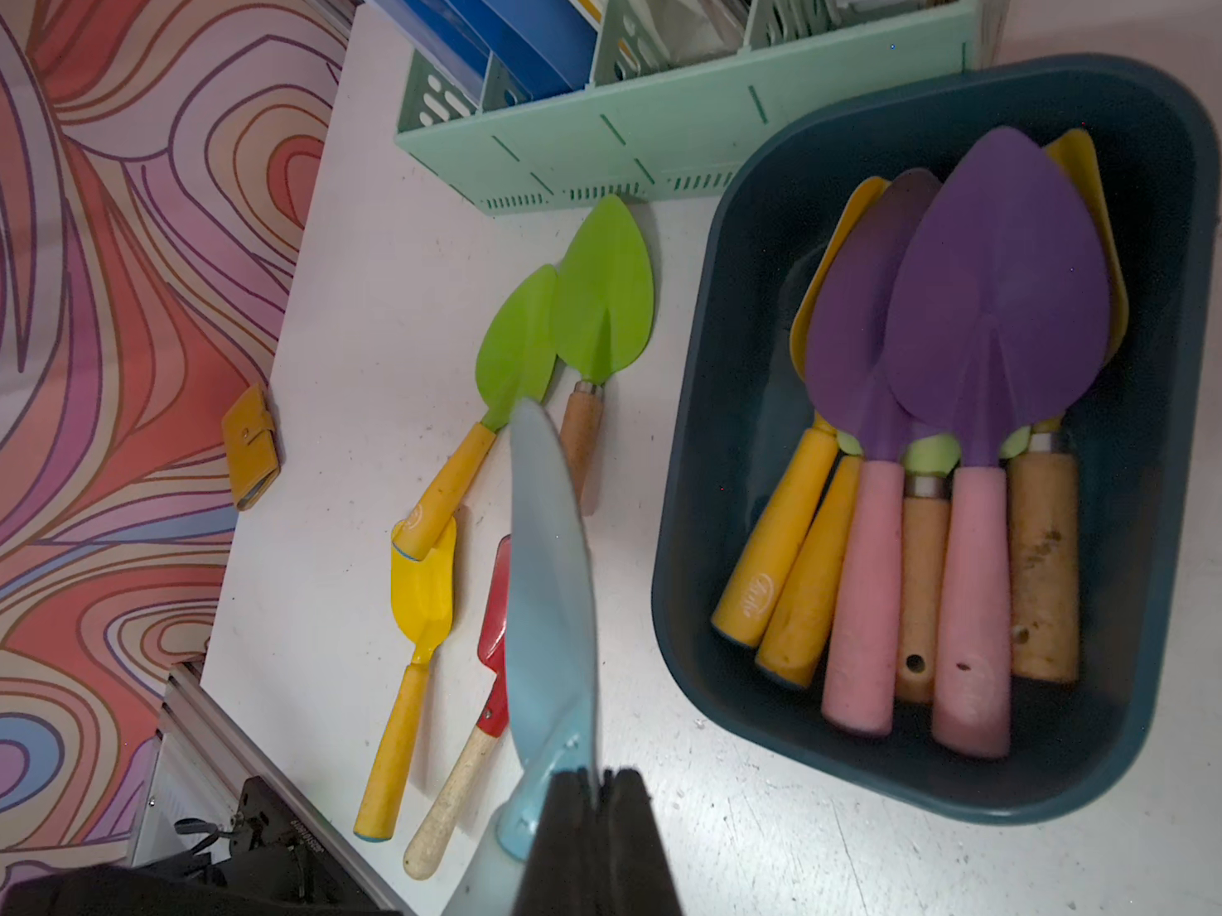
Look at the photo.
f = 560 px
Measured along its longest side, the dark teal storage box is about 24 centimeters.
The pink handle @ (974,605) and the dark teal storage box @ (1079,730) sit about 5 centimeters from each other.
